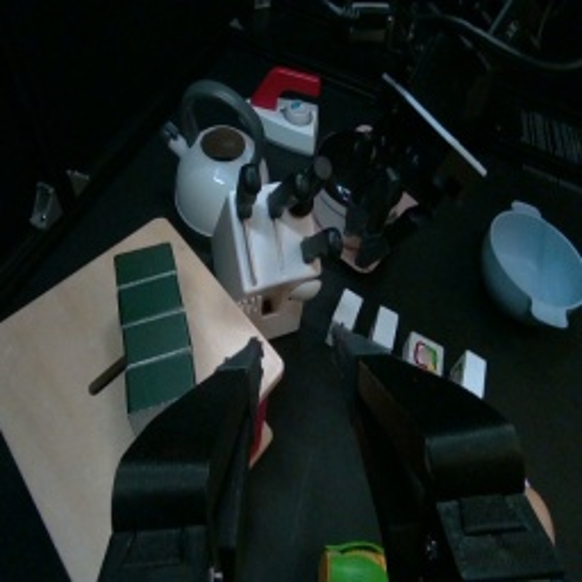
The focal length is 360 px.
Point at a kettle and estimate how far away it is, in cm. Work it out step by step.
Position in the image: (217, 173)
Edges: (175, 185), (254, 109)
Size in the image = sqrt((254 - 175)^2 + (185 - 109)^2) = 110 px
Actual size ≈ 12.2 cm
Depth = focal length * actual size / size in the image = 360 * 12.2 / 110 = 39.9 cm
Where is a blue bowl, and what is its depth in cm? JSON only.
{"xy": [535, 251], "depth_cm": 48.7}
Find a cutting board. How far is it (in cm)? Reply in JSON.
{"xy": [64, 373], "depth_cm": 23.0}
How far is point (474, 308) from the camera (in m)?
0.454
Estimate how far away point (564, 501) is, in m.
0.356
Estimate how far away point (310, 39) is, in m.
0.702
